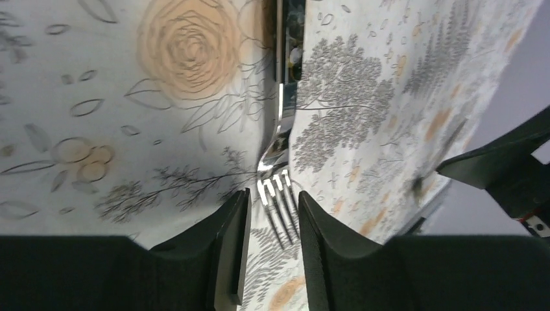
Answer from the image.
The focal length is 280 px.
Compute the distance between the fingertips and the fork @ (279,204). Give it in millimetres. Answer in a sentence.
The straight-line distance between the gripper tips and the fork @ (279,204) is 36 mm.
